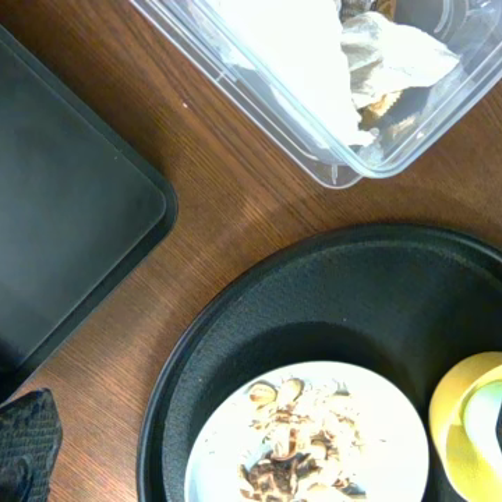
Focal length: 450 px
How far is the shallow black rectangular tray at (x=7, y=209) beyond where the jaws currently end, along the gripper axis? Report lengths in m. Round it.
I'd say 0.20 m.
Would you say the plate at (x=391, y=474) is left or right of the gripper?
I'd say right.
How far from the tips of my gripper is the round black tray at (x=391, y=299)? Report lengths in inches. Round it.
I estimate 10 in.
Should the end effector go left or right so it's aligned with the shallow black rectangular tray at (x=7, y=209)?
Left, I think.
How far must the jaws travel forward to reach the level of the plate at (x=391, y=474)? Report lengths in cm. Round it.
18 cm more.
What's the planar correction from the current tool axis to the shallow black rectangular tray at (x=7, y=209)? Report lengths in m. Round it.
Move 0.18 m to the left and 0.03 m down.
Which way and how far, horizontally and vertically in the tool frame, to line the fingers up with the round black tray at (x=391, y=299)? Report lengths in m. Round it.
The in-plane displacement from the gripper axis to the round black tray at (x=391, y=299) amounts to 0.08 m to the right and 0.11 m down.
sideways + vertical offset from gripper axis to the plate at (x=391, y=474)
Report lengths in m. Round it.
The sideways and vertical offset from the gripper's axis to the plate at (x=391, y=474) is 0.09 m to the right and 0.25 m down.
